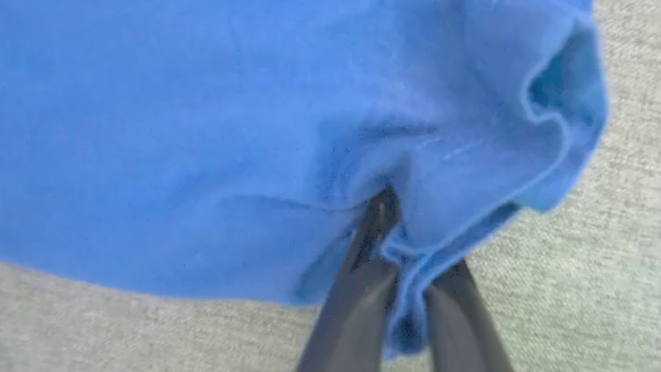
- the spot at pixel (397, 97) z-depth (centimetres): 9.3
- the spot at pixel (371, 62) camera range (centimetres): 9.4
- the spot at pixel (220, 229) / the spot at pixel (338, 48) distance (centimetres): 4.8
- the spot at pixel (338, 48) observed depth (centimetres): 9.5
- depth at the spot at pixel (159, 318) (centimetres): 11.5
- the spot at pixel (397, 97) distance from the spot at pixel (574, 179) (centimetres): 4.2
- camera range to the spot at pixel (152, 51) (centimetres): 10.1
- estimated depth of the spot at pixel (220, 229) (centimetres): 10.5
